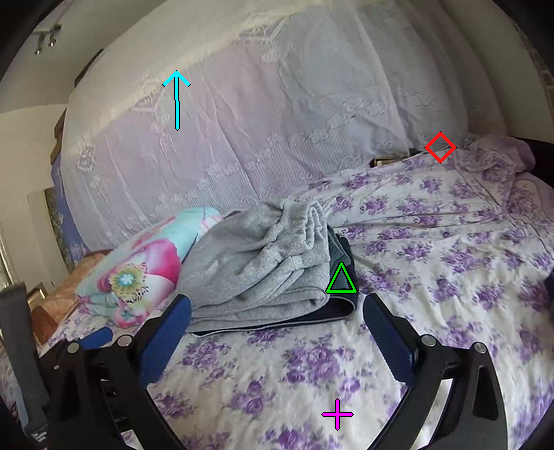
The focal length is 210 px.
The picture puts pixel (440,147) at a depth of 407 mm.
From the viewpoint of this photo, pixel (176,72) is 506 mm away.
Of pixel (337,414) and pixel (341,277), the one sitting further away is pixel (341,277).
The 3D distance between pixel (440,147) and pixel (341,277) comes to 479 mm.
